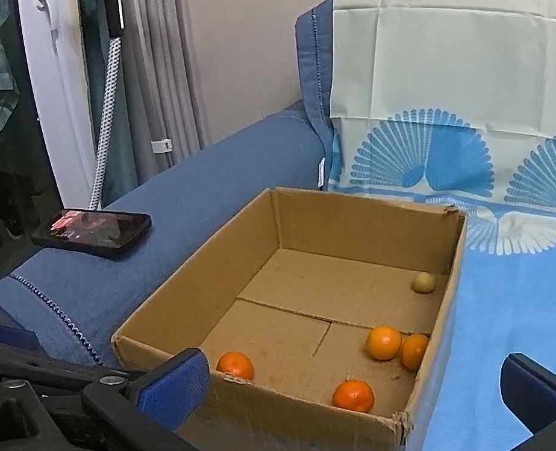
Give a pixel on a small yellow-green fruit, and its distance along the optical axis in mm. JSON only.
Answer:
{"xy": [423, 282], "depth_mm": 556}

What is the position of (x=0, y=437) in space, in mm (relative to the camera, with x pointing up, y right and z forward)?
(-42, -60, 74)

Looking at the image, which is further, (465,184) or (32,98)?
(32,98)

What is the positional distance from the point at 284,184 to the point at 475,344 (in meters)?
0.39

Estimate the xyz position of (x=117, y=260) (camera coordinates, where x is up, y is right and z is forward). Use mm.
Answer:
(-37, -182, 486)

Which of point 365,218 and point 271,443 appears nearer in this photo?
point 271,443

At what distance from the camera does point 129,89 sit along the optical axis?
38.15 inches

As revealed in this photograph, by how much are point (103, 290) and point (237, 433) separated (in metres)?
0.21

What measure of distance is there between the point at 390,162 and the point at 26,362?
2.522 feet

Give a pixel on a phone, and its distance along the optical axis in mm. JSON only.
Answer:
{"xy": [92, 230], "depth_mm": 513}

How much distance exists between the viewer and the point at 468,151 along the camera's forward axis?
0.75 m

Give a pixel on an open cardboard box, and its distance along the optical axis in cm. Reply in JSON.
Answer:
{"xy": [178, 308], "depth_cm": 49.1}

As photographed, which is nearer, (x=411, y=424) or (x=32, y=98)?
(x=411, y=424)

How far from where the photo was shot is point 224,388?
0.35 metres

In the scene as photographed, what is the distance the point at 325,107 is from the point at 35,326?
0.66m

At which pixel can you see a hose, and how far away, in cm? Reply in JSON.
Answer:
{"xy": [108, 108], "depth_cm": 88.6}

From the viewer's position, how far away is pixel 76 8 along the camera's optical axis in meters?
0.96

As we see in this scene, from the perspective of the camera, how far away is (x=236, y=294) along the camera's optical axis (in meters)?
0.60

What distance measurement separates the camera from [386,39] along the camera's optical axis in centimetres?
77.0

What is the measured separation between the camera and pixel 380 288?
0.58 metres

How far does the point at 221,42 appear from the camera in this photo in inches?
45.22
